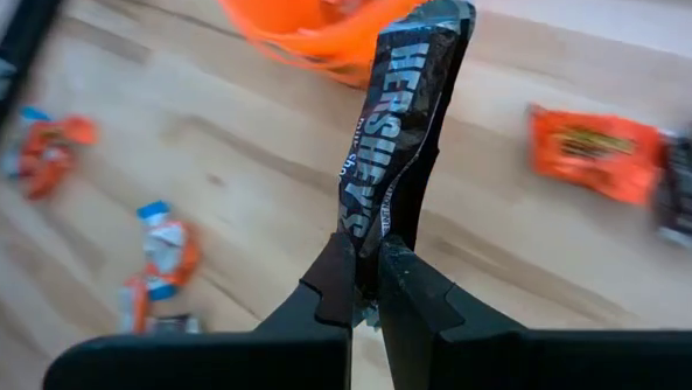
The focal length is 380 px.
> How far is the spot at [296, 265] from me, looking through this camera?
The camera is separated from the spot at [296, 265] by 31.7 centimetres.
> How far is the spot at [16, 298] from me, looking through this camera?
The camera is separated from the spot at [16, 298] by 43.8 centimetres.
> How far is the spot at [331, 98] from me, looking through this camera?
The camera is separated from the spot at [331, 98] by 33.1 centimetres.
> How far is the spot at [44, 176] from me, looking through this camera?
The camera is separated from the spot at [44, 176] by 42.8 centimetres.
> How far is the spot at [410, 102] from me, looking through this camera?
The camera is separated from the spot at [410, 102] by 10.0 centimetres.
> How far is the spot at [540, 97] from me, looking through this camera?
The camera is separated from the spot at [540, 97] by 27.1 centimetres.
